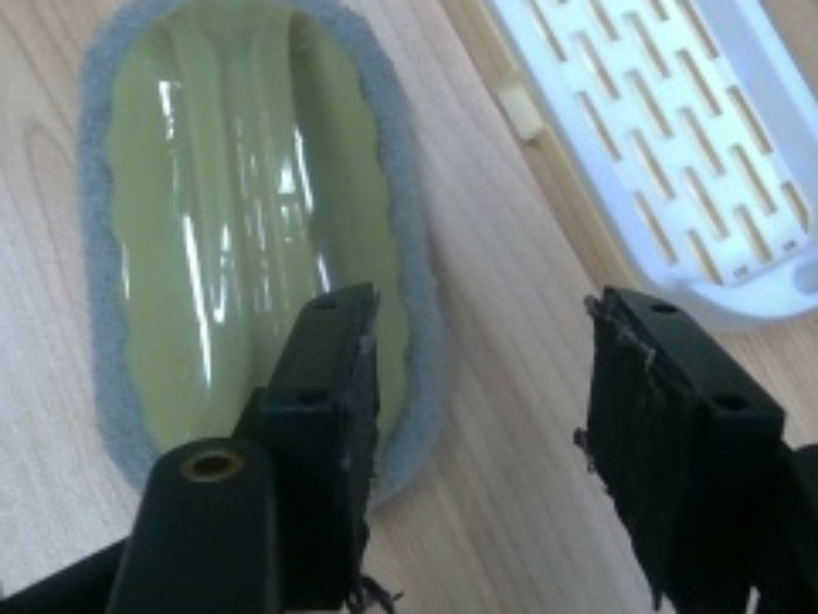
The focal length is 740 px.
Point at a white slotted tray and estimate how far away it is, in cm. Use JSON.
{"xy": [649, 86], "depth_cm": 20.7}
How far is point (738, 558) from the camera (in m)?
0.078
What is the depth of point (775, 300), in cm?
18.5
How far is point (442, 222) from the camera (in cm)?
20.4
